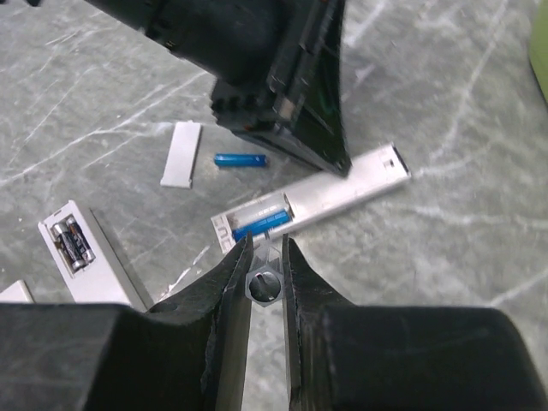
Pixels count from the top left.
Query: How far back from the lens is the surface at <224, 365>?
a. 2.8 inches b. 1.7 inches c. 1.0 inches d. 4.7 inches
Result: a
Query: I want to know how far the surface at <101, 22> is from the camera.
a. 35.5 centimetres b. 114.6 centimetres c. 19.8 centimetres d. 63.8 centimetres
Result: a
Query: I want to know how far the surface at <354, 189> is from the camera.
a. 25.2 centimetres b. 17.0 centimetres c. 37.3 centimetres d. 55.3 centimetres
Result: a
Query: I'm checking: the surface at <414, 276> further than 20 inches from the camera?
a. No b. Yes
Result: a
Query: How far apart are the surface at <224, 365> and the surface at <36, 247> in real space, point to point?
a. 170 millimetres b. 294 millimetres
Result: b
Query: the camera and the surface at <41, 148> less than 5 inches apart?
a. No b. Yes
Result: a
